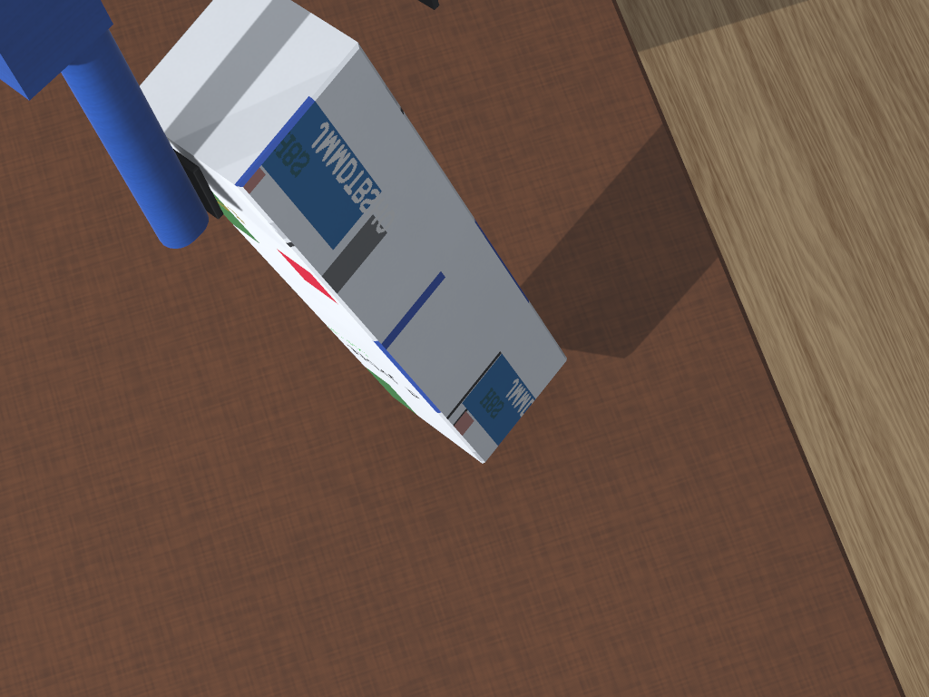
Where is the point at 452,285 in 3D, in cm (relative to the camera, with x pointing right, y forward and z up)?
(-0.3, 49.4, 1.7)

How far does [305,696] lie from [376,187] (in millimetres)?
194

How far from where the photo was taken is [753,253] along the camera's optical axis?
1.612 metres

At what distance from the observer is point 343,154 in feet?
1.396

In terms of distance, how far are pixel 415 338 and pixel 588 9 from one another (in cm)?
20.0

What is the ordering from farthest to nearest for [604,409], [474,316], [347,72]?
[604,409]
[474,316]
[347,72]

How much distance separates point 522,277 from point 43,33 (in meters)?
0.282

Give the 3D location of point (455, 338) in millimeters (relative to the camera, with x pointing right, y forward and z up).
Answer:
(-2, 511, 3)

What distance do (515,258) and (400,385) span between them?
0.100 metres

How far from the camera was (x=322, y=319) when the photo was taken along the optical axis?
0.526 metres

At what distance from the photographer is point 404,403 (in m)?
0.576

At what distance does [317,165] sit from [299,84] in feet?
0.067

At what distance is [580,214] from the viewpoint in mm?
623

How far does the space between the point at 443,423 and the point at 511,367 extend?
2.6 centimetres

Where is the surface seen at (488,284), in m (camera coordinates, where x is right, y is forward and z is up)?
(0.007, 0.508, 0.017)

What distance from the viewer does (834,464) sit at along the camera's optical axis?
154.9 cm

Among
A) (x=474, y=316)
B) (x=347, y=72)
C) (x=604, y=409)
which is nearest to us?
(x=347, y=72)

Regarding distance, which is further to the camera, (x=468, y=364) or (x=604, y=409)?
(x=604, y=409)

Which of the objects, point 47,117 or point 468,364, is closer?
point 468,364

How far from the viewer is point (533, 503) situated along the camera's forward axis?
59.0cm

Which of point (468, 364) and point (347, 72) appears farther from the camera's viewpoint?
point (468, 364)

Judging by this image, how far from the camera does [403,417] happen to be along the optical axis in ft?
1.965

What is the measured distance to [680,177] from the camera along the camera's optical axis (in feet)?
2.058
